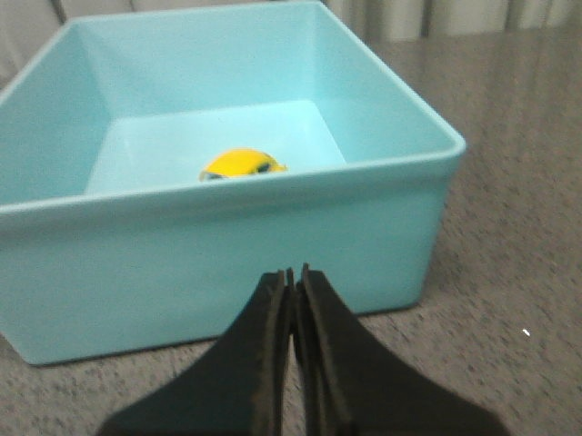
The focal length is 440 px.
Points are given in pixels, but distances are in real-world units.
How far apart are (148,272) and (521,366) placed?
7.37 inches

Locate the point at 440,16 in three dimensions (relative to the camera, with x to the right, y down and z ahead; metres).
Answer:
(0.228, -0.277, 0.688)

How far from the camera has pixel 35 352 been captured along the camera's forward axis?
0.751 ft

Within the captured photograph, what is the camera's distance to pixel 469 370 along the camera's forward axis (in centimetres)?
22.3

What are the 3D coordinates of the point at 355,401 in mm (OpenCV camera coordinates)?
(9, 28, 63)

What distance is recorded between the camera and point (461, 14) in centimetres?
68.2

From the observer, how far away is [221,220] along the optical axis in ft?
0.640

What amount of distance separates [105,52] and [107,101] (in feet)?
0.163

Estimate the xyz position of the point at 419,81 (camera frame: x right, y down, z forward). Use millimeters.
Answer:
(157, -143, 551)

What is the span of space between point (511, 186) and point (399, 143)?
0.434ft

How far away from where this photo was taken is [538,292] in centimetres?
26.1

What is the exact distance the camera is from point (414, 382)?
0.068 meters

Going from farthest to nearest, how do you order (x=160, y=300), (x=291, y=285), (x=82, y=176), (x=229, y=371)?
(x=82, y=176) → (x=160, y=300) → (x=291, y=285) → (x=229, y=371)

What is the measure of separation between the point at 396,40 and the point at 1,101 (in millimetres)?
568

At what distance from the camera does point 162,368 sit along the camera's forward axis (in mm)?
234

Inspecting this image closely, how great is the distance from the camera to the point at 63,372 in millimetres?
235

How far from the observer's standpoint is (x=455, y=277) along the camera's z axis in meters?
0.275

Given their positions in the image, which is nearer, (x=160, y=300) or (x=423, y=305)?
(x=160, y=300)

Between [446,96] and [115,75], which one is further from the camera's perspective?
[446,96]

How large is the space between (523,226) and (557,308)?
7.4cm

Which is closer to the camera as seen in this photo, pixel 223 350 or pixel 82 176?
pixel 223 350

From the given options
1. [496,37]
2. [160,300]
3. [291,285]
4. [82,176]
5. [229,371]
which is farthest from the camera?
[496,37]

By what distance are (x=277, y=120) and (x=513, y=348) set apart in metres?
0.313
